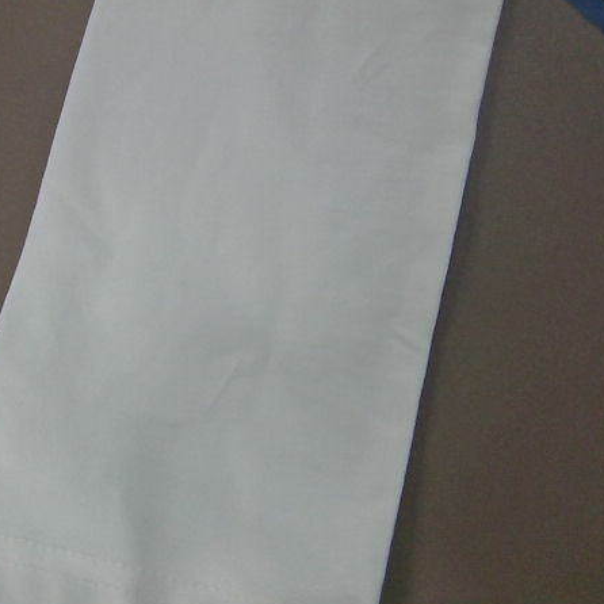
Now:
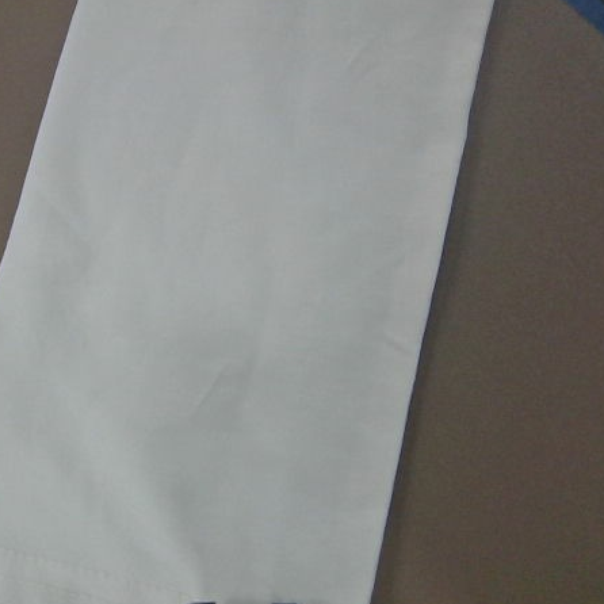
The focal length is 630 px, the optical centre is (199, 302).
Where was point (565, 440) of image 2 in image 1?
[571, 434]
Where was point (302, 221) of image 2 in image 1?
[314, 220]
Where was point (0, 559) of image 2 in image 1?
[19, 549]
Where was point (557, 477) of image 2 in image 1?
[563, 470]
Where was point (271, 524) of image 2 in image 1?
[285, 515]
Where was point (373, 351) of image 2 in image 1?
[384, 347]
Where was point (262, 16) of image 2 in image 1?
[274, 19]
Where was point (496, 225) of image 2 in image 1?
[504, 224]
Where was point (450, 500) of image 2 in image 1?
[459, 492]
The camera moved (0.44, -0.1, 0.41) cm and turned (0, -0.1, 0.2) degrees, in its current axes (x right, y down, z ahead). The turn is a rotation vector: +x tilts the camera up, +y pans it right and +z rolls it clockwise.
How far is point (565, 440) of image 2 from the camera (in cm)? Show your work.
Match in image 1: (571, 434)
Lens distortion: small
Without the rotation = (571, 434) rotated by (0, 0.1, -0.2) degrees = (573, 433)
Disparity in x = 573 − 565 = 8 px, too small to triangulate
Estimated depth ≈ 16.1 cm
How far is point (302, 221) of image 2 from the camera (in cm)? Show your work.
Match in image 1: (314, 220)
Lens distortion: small
Without the rotation = (314, 220) rotated by (0, 0.1, -0.2) degrees = (315, 220)
Disparity in x = 315 − 302 = 13 px
Pixels from centre = 315 − 199 = 116 px
Depth = (focal length × move right − pixels from centre × move ahead) / disparity = (630 × 0.44 − 116 × 0.41) / 13 = (277.2 − 47.56) / 13 = 229.64 / 13 = 17.7 cm
